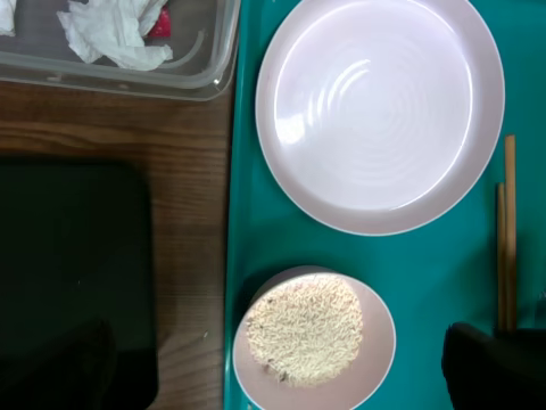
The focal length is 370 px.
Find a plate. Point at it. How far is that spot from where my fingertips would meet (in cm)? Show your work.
Where the fingertips would meet: pixel (277, 337), depth ≈ 9.5 cm
Plate: pixel (381, 108), depth ≈ 27.9 cm
Forward = object depth - fingertip depth = 27.9 - 9.5 = 18.4 cm
Right of the fingertips ≈ 7.7 cm
Down from the fingertips ≈ -10.7 cm
Distance = sqrt(forward^2 + right^2 + down^2) = sqrt(18.4^2 + 7.7^2 + (-10.7)^2) = 22.6 cm
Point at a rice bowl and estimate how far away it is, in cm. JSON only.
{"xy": [308, 335], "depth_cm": 29.1}
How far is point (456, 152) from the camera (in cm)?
29.4
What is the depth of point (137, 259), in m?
0.278
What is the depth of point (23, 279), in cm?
26.8
